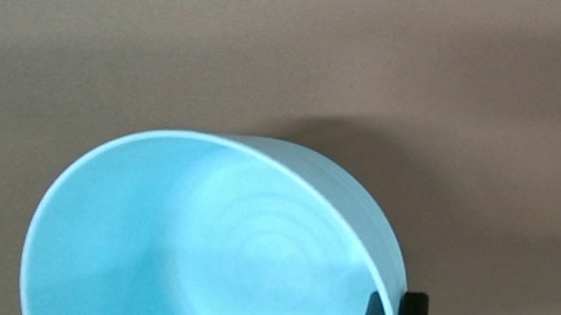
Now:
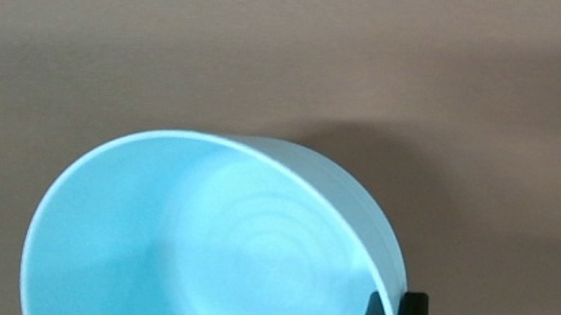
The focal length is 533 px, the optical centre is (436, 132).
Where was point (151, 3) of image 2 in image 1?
out of view
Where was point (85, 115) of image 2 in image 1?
[8, 113]
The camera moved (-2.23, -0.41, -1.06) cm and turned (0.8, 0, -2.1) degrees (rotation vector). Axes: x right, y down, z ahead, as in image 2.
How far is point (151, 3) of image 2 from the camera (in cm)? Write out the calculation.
In image 1: out of view, so can't triangulate
Depth by eye ≈ 20.1 cm
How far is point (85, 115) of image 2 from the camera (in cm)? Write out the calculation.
In image 1: (8, 113)
Lens distortion: too large to triangulate
Depth by eye ≈ 21.4 cm
